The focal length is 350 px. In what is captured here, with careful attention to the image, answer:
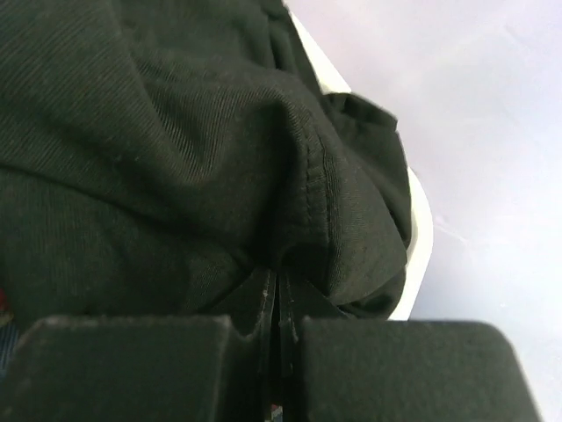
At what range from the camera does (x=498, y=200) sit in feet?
0.796

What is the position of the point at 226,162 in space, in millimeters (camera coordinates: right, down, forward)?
(-15, -14, 94)

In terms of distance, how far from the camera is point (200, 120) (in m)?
0.087

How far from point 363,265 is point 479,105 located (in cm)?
16.2

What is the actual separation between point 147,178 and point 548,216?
0.259m

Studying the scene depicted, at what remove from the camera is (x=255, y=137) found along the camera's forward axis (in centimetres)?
9.7

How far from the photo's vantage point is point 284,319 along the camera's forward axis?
78mm

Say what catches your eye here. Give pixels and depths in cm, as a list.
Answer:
- large black long sleeve shirt (176,132): 8.7 cm

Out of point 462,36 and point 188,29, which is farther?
point 462,36

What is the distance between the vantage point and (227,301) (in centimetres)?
9.1

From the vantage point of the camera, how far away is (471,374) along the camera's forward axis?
31mm

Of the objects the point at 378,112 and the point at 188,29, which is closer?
the point at 188,29

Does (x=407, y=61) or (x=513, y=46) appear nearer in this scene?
(x=513, y=46)

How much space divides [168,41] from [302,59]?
82mm

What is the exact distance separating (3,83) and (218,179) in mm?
49

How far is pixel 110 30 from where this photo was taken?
0.072 metres

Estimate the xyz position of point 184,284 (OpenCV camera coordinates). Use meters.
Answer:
(-0.028, 0.020, 0.100)

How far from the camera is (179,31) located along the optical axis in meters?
0.110
